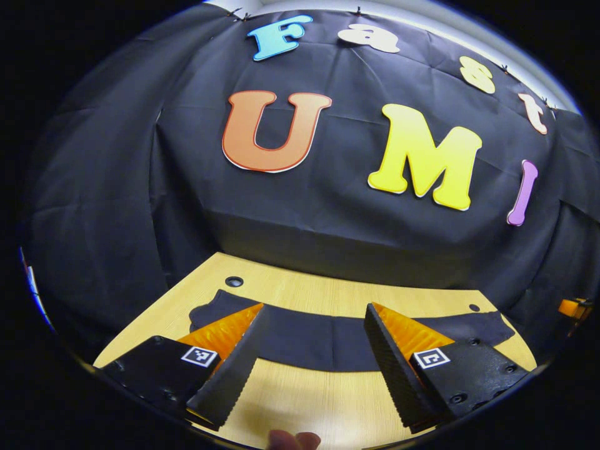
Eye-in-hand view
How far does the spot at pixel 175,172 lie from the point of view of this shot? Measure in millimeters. The spot at pixel 175,172 sits about 559 millimeters away.
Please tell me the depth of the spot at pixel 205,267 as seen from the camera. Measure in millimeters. Depth: 573 millimeters.
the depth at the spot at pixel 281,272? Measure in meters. It's roughly 0.63 meters from the lens.
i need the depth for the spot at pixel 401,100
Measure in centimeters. I'd estimate 41 centimeters.
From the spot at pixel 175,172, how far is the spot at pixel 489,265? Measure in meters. About 1.20 meters apart.
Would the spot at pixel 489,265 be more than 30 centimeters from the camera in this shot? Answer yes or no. Yes
